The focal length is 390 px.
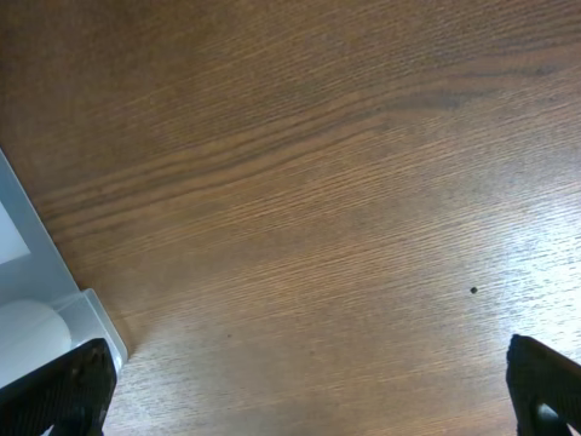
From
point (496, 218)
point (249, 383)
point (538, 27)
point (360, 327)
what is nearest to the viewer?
point (538, 27)

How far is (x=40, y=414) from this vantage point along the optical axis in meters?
0.07

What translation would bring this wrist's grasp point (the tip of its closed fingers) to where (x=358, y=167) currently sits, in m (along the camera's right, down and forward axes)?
(0.041, -0.066, 0.153)

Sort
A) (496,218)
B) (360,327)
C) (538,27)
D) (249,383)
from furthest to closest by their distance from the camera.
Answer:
(249,383), (360,327), (496,218), (538,27)

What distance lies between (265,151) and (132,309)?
0.524 ft

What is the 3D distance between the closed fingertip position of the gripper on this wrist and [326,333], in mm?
201

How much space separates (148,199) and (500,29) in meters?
0.24

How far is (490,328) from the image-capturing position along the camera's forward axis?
0.27m

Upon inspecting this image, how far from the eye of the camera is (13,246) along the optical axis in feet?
0.95

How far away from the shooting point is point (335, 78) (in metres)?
0.23

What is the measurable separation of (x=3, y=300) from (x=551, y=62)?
0.41 m

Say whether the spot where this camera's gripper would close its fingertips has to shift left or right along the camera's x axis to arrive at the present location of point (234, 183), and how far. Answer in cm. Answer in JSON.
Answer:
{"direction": "left", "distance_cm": 3.9}

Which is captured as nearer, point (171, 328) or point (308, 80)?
point (308, 80)

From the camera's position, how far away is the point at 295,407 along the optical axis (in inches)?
12.27

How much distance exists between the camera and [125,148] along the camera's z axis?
0.860 feet

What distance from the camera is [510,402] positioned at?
0.29 meters

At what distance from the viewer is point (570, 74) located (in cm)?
21.8

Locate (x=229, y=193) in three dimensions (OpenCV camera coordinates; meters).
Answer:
(-0.040, -0.017, 0.263)

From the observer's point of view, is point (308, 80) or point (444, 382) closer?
point (308, 80)

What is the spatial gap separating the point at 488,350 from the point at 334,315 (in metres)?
0.11

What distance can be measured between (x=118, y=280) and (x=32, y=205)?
0.08 meters

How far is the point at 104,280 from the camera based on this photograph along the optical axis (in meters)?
0.29

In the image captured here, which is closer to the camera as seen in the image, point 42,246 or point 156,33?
point 156,33

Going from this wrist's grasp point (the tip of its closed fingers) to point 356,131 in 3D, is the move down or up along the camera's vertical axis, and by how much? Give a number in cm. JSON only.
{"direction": "up", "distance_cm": 8.8}

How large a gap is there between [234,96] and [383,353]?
0.21 metres

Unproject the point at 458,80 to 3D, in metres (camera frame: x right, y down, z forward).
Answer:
(0.098, -0.081, 0.226)

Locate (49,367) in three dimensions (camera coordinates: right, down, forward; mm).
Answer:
(-49, 30, 80)
